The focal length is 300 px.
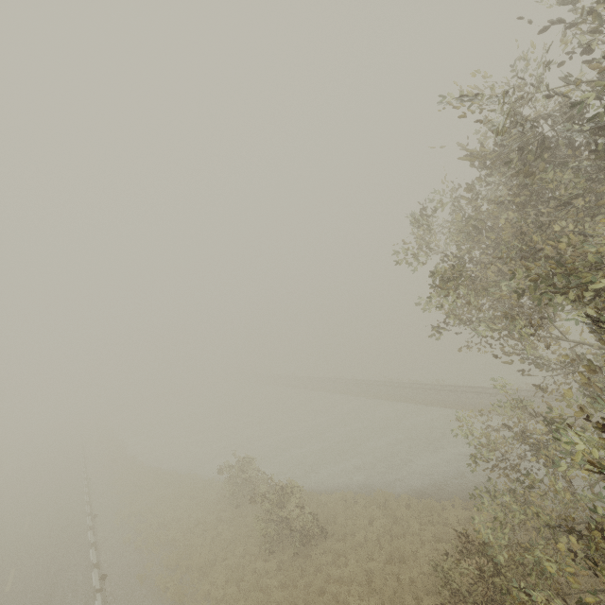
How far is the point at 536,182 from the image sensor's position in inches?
229

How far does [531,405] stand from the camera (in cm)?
1099

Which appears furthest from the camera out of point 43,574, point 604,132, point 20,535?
point 20,535

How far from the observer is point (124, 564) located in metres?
16.1

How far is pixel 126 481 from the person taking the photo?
26.7m

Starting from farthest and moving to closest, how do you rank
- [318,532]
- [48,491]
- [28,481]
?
[28,481]
[48,491]
[318,532]

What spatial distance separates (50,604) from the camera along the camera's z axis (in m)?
14.0

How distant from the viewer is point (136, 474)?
2723cm

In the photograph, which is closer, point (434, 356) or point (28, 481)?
point (28, 481)

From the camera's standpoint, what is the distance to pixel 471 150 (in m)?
6.29

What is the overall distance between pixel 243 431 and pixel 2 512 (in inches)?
819

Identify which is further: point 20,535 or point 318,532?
point 20,535

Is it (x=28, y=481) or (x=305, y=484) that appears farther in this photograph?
(x=28, y=481)

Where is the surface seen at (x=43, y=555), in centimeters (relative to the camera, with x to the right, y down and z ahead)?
(-1533, 1494, 1788)
